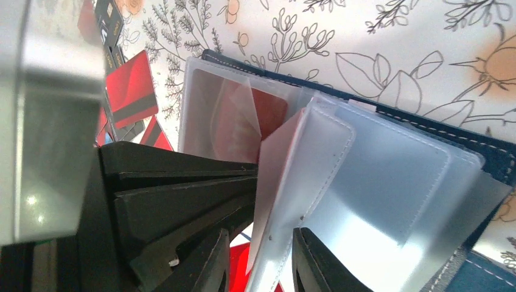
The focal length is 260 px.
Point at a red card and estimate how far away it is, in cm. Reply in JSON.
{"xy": [131, 95], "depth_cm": 24.2}
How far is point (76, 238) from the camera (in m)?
0.07
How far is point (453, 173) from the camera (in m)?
0.08
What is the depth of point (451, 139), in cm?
9.1
